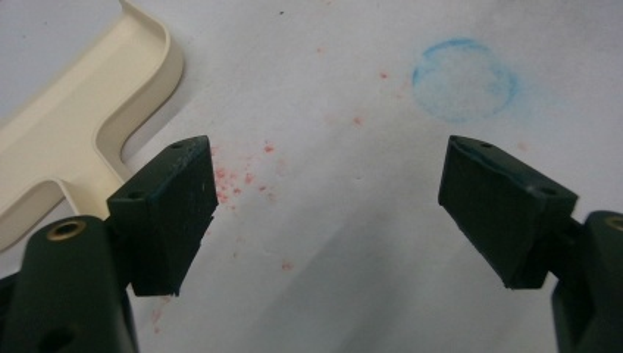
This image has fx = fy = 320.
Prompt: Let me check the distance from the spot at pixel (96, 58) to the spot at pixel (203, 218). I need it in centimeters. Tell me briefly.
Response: 19.9 centimeters or so.

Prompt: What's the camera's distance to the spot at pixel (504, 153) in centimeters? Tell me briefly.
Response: About 8.8 centimeters.

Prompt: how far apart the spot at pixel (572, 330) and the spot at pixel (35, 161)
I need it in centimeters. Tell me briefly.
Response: Around 26.3 centimeters, point to point.

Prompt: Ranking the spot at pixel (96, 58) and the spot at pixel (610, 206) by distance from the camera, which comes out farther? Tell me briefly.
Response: The spot at pixel (96, 58), I'd say.

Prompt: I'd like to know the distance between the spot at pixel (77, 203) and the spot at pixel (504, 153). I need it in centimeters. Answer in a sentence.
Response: That's roughly 17.9 centimeters.

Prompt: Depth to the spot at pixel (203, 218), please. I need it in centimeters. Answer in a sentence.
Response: It's about 9.9 centimeters away.

